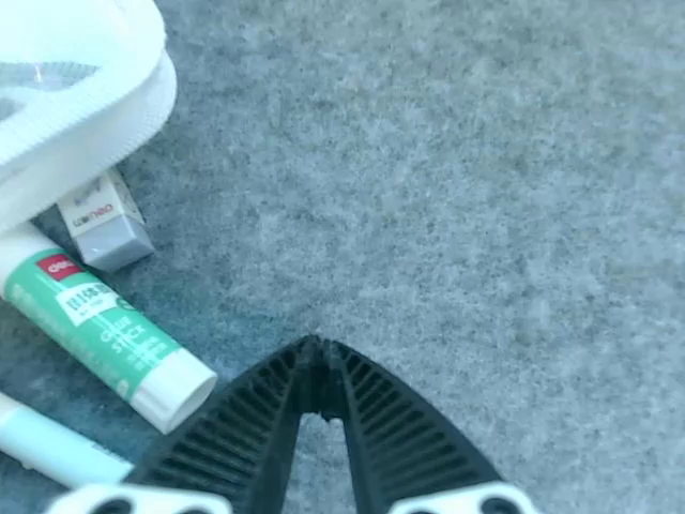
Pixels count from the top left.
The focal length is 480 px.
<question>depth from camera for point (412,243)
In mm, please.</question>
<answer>~150mm</answer>
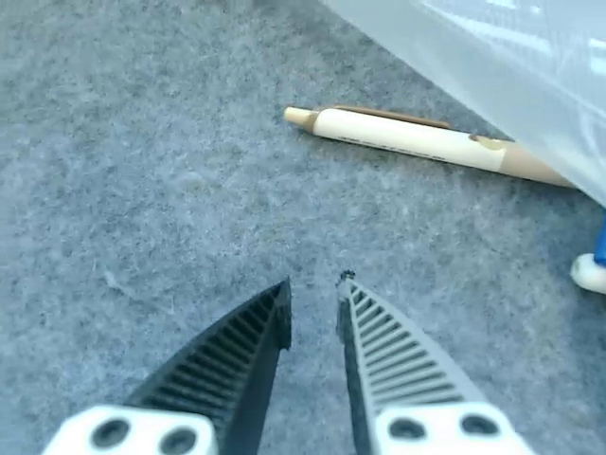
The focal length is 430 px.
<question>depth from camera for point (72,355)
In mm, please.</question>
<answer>~164mm</answer>
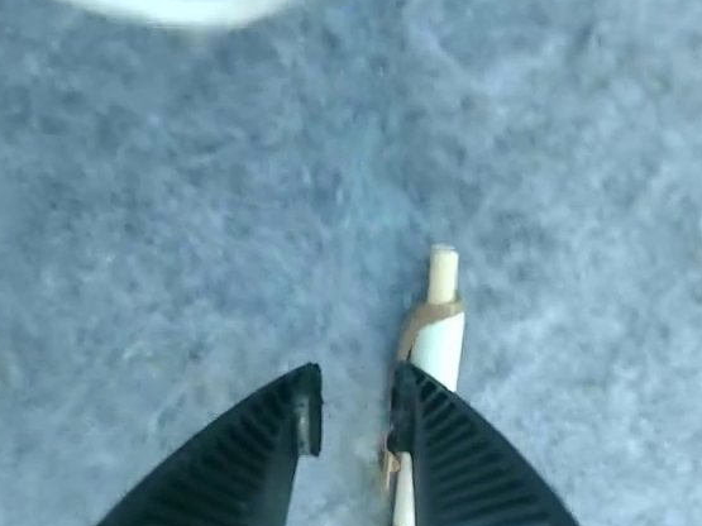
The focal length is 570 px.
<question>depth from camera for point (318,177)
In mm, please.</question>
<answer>~122mm</answer>
